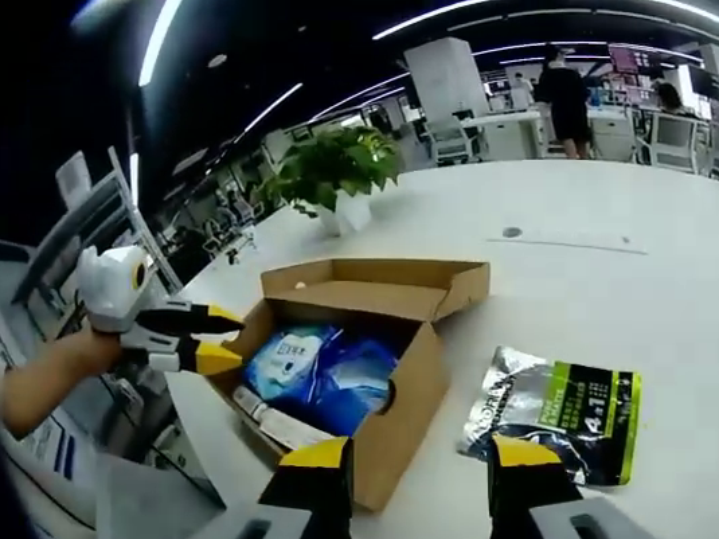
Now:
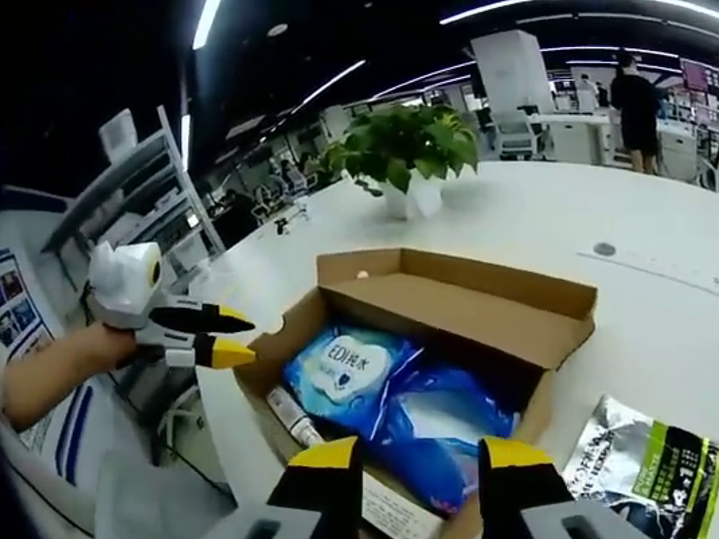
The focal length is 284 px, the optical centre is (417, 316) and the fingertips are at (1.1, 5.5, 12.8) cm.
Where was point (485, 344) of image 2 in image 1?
[384, 314]
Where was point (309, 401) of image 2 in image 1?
[265, 390]
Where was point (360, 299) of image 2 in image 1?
[296, 300]
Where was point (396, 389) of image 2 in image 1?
[326, 363]
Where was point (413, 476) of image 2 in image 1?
[335, 421]
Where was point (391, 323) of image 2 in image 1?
[320, 315]
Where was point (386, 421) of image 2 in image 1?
[321, 390]
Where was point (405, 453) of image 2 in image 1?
[331, 406]
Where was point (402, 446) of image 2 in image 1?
[330, 402]
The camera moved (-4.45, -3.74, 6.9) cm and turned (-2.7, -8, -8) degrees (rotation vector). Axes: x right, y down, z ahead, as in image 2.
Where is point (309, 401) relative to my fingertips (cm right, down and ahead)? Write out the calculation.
Match in image 1: (265, 390)
Lens distortion: large, but it mostly cancels out here
With the camera's turn undone = (265, 390) rotated by (2.7, 8, 8) degrees = (307, 354)
Shift in y = 354 − 401 = -47 px
Pixels from centre = 354 − 316 = 38 px
Depth = (focal length × move down − pixels from centre × move ahead) ÷ shift = (284 × (-3.74) − 38 × 6.9) ÷ (-47) = (-1062.16 − 262.2) ÷ (-47) = -1324.36 ÷ (-47) = 28.2 cm
Right of the camera ≈ -11.7 cm
Down from the camera ≈ 9.2 cm
From the fingertips = (right, down, depth) − fingertips = (-11.7, 9.2, 28.2) − (1.1, 5.5, 12.8) = (-12.8, 3.7, 15.4) cm
Would closing now pinch that exact spot? no
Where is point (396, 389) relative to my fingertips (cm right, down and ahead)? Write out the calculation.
Match in image 1: (326, 363)
Lens distortion: small
With the camera's turn undone = (326, 363) rotated by (2.7, 8, 8) degrees = (364, 338)
Shift in y = 338 − 389 = -51 px
Pixels from centre = 338 − 316 = 22 px
Depth = (focal length × move down − pixels from centre × move ahead) ÷ shift = (284 × (-3.74) − 22 × 6.9) ÷ (-51) = (-1062.16 − 151.8) ÷ (-51) = -1213.96 ÷ (-51) = 23.8 cm
Right of the camera = (x − centre x) × depth ÷ focal length = (396 − 417) × 23.8 ÷ 284 = -1.8 cm
Down from the camera = (y − centre y) × depth ÷ focal length = (389 − 316) × 23.8 ÷ 284 = 6.1 cm
From the fingertips = (right, down, depth) − fingertips = (-1.8, 6.1, 23.8) − (1.1, 5.5, 12.8) = (-2.9, 0.6, 11.0) cm
Would closing now pinch that exact spot? no
